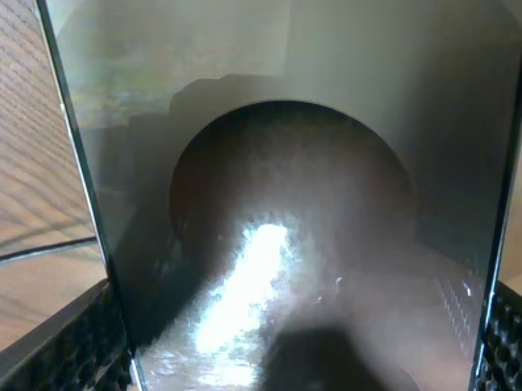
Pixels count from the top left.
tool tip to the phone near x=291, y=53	56 mm
